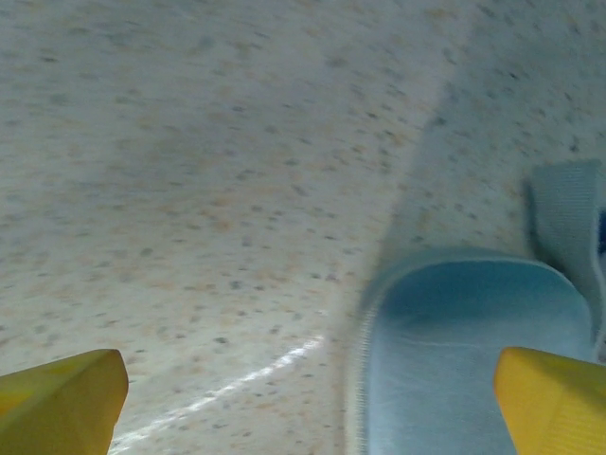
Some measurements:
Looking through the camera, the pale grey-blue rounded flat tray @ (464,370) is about 137 mm away.
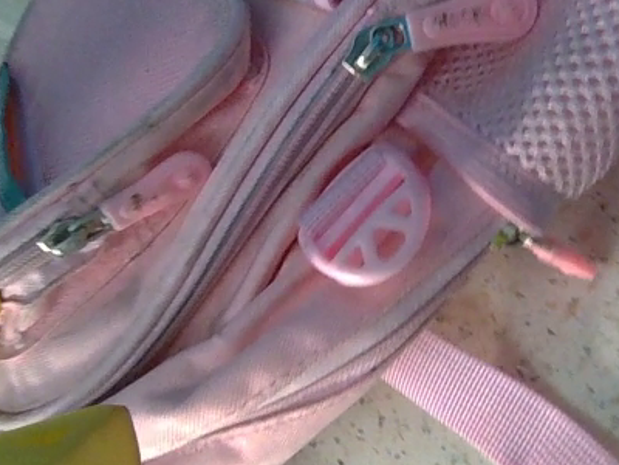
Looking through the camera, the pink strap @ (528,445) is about 163 mm away.
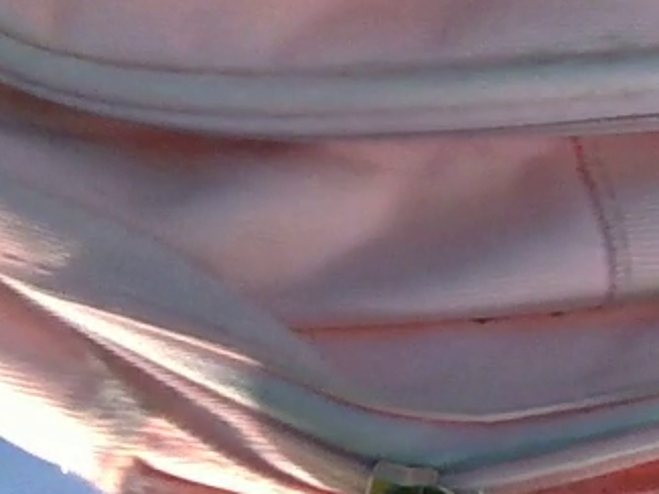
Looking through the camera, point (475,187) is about 118 mm away.
